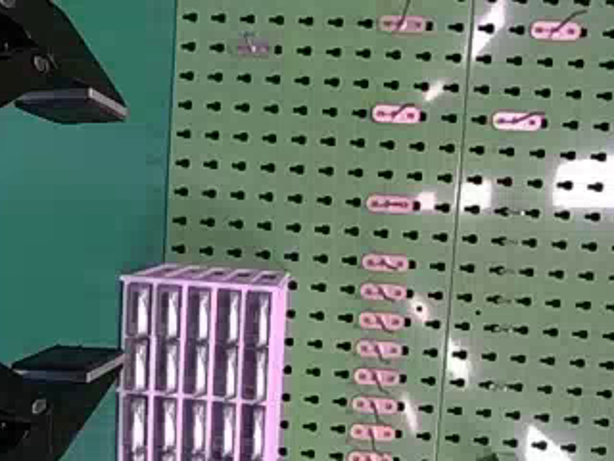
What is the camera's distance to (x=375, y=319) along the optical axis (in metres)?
0.707

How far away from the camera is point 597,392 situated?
698mm

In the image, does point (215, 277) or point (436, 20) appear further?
point (436, 20)

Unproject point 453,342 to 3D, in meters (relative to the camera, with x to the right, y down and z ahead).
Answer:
(0.250, 0.191, 0.702)

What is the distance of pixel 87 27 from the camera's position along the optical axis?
45.4 cm

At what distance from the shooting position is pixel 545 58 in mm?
674

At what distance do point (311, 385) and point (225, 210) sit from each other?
0.338 m

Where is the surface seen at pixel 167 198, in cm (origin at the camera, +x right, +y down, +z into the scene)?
(-24.0, -5.5, 71.3)

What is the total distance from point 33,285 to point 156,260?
28.4cm

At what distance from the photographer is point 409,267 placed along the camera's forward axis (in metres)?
0.722

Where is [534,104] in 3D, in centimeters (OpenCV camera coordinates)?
(37.3, -20.6, 67.8)

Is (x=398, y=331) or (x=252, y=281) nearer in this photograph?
(x=252, y=281)

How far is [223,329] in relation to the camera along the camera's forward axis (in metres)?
0.569

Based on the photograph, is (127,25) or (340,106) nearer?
(127,25)

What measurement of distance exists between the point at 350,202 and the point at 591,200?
15.66 inches

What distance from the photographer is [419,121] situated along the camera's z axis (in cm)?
69.1

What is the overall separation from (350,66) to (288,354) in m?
0.499

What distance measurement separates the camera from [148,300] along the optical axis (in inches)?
22.24

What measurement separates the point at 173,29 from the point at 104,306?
465 millimetres

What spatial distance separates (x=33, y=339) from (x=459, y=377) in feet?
2.054

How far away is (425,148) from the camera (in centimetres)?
69.2
